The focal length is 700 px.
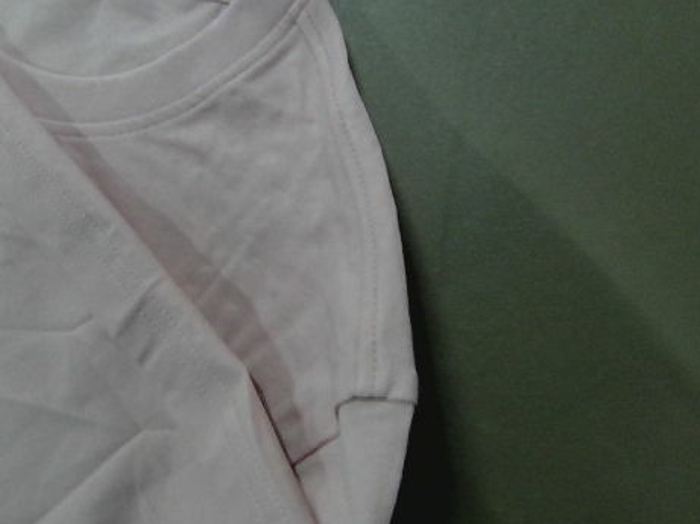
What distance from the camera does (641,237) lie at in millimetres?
205

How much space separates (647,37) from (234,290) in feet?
0.473

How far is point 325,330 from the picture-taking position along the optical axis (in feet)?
0.709

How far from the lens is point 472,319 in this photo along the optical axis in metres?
0.211

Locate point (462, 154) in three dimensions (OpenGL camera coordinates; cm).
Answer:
(3.4, 3.3, -21.4)

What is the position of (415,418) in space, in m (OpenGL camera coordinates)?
(0.019, -0.046, -0.212)

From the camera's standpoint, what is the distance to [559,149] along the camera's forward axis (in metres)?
0.209

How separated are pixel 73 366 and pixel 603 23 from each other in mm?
196

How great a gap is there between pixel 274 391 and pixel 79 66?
0.421ft

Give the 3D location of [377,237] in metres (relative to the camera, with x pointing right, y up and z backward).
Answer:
(0.008, 0.007, -0.211)

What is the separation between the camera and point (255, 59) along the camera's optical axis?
22.3cm

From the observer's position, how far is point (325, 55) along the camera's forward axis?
22.0 centimetres

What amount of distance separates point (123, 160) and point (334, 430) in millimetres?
111

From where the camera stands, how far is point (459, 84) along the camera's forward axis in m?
0.215

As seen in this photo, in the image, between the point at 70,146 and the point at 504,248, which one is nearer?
the point at 504,248

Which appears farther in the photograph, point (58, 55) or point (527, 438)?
point (58, 55)

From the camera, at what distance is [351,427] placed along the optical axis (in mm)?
194

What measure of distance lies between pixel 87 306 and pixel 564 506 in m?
0.157

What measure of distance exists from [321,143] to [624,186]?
0.295ft

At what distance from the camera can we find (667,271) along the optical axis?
0.203m

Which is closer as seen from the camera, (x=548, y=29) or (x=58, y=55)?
(x=548, y=29)
